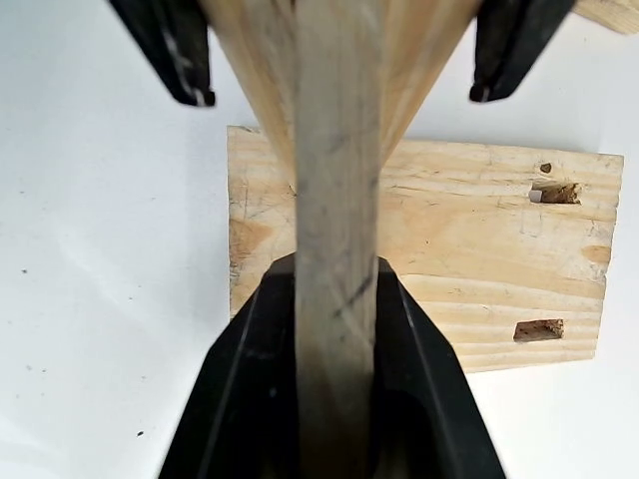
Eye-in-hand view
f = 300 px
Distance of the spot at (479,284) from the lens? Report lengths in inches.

5.6

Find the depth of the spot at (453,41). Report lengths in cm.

7.4

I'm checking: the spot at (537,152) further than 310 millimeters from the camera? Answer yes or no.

No.

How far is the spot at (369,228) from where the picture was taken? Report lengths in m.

0.056

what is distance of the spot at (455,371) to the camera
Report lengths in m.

0.057

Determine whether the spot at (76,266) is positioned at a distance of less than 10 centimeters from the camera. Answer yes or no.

No.

